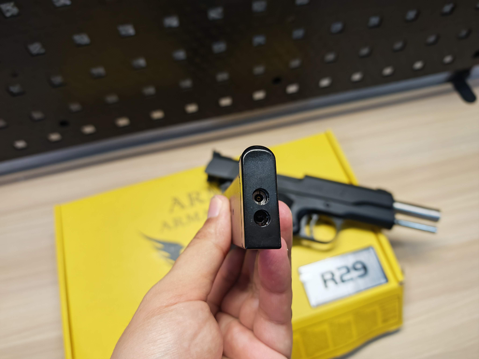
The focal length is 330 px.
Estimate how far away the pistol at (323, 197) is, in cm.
32.0
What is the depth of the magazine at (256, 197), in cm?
18.6
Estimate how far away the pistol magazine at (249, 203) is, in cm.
18.6
